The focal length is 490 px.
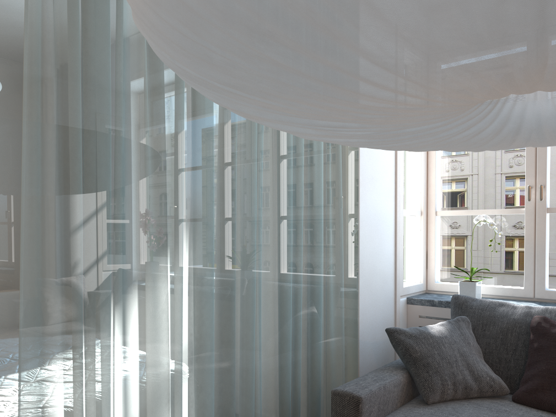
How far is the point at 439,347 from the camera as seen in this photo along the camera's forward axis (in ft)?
7.70

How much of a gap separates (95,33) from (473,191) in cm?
6251

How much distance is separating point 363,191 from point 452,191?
61.8 metres

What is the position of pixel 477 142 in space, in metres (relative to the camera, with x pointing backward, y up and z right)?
(-1.16, 0.15, 0.47)

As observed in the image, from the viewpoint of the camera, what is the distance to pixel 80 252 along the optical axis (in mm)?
1436

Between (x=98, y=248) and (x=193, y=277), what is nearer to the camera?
(x=98, y=248)

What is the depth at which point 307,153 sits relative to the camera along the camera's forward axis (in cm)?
235

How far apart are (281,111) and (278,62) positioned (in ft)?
0.76

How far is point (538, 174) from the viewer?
3.02m

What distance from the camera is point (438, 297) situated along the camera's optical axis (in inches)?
124

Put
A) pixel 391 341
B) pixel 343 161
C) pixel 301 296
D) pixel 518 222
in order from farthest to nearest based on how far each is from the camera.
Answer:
1. pixel 518 222
2. pixel 343 161
3. pixel 391 341
4. pixel 301 296

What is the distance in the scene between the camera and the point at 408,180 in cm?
3565

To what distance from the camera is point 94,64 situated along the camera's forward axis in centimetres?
150

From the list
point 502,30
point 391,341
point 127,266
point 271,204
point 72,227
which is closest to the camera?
point 502,30

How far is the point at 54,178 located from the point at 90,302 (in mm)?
379

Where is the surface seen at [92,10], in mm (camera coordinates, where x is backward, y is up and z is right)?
(-1511, 591, -555)

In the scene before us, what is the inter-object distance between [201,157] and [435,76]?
1.25m

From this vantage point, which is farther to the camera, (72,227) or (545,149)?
(545,149)

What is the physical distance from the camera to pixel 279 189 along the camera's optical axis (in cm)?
218

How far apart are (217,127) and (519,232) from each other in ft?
197

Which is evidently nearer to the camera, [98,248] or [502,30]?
[502,30]

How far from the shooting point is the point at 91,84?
1.50 meters

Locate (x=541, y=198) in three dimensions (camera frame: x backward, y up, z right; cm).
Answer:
(-295, 6, 159)
